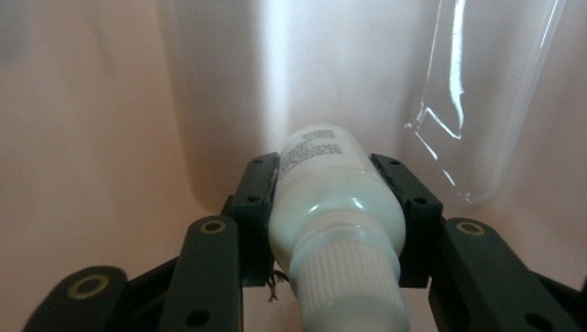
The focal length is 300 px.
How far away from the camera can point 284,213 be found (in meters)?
0.070

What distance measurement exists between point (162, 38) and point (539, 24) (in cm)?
13.9

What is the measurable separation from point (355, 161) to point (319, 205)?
0.057ft

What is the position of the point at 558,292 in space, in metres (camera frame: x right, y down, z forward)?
(0.055, 0.026, 0.062)

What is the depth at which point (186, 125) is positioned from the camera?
0.131 m

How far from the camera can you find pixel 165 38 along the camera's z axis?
0.376 feet

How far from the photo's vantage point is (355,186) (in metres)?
0.070

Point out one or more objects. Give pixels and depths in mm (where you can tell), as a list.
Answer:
- small white bottle (332,208): 69 mm
- clear divider (478,125)

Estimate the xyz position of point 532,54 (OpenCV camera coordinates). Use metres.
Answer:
(0.090, -0.042, 0.113)

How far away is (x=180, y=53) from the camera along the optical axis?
11.7 cm

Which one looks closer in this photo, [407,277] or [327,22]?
[407,277]

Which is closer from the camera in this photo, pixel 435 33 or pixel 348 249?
pixel 348 249

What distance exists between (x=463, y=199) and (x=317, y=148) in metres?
0.099

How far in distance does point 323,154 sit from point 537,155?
0.349 feet

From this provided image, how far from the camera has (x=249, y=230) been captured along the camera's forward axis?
0.077 meters

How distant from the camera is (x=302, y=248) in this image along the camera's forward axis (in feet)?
0.206

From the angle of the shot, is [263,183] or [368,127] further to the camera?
[368,127]

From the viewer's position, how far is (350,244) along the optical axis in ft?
0.199
